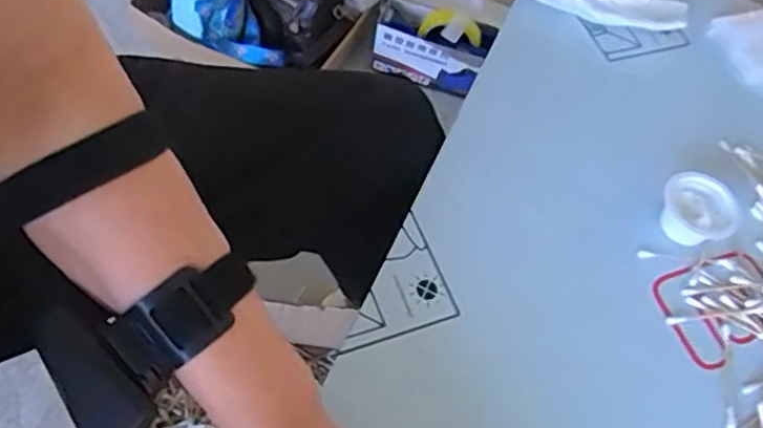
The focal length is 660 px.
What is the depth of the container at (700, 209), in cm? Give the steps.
Edges: (660, 214), (740, 214)
True size ≈ 5.9 cm
Apparent size = 740 − 660 = 80 px
Depth = focal length × true size ÷ apparent size = 660 × 5.9 ÷ 80 = 48.7 cm
